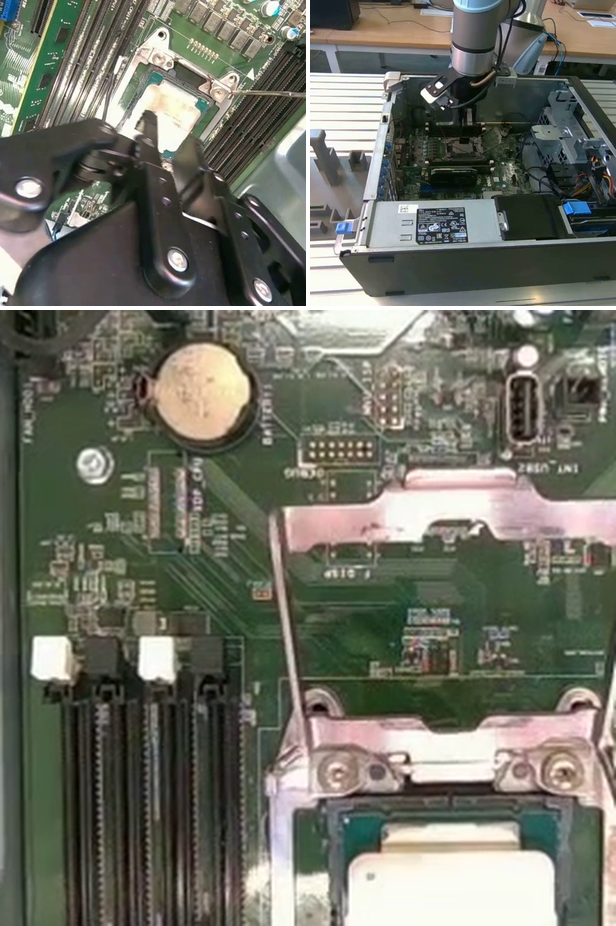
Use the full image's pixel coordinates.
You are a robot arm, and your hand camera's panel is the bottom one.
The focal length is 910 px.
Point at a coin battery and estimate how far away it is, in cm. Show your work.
Pixel: (204, 391)
Endpoints: (161, 356), (246, 434)
Apparent size = √((246 − 161)² + (434 − 356)²) = 115 px
True size ≈ 2.3 cm
Distance = focal length × true size ÷ apparent size = 910 × 2.3 ÷ 115 = 18.2 cm
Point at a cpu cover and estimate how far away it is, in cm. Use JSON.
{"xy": [455, 511], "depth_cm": 19.0}
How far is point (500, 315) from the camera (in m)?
0.191
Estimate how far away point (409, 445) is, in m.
0.191
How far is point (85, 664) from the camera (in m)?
0.175
